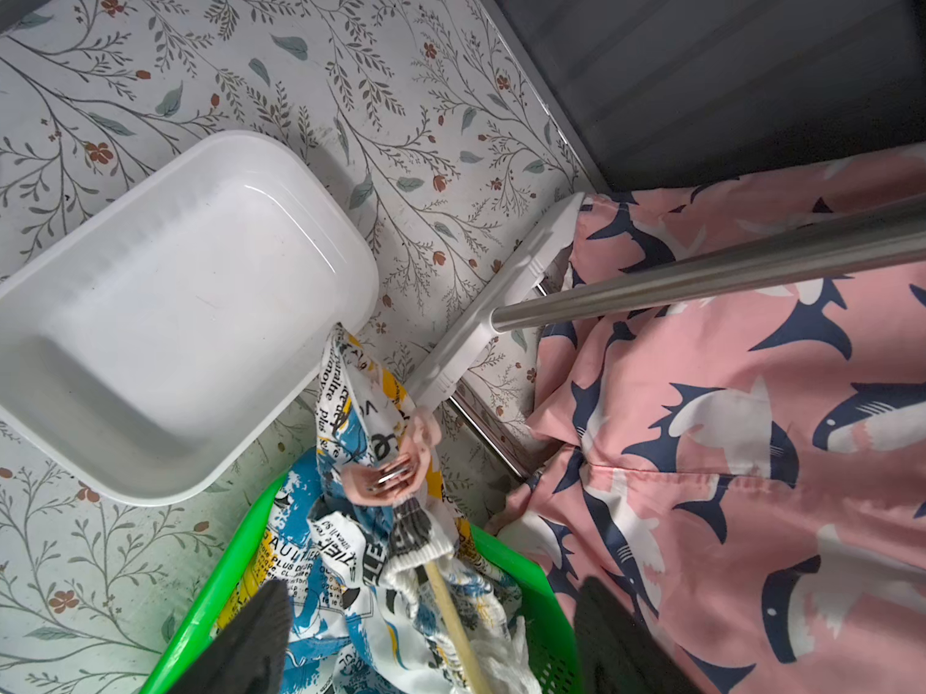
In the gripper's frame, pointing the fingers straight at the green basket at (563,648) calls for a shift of 13.5 centimetres to the right and 33.9 centimetres down.
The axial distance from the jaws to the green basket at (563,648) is 18.9 centimetres.
